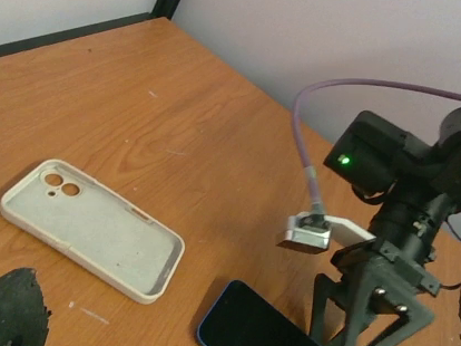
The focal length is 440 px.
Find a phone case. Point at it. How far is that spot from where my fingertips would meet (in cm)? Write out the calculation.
Where the fingertips would meet: pixel (249, 296), depth ≈ 9.5 cm
Phone case: pixel (58, 202), depth ≈ 37.6 cm
Ahead = object depth − fingertip depth = 37.6 − 9.5 = 28.1 cm
Right of the fingertips ≈ -16.2 cm
Down from the fingertips ≈ 2.2 cm
Straight-line distance = √(ahead² + right² + down²) = √(28.1² + (-16.2)² + 2.2²) = 32.5 cm
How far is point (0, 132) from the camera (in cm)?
40.5
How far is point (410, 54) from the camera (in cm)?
67.5
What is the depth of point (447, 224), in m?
0.753
